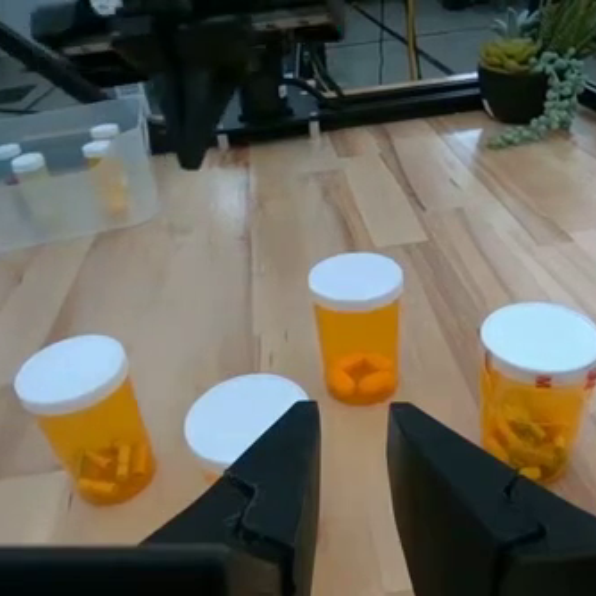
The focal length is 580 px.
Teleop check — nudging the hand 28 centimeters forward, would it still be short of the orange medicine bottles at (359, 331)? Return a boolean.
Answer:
false
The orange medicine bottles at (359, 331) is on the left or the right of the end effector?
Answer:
right
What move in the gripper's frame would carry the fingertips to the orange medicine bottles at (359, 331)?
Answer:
1.6 centimeters to the right, then 4.2 centimeters down, then 15.7 centimeters forward
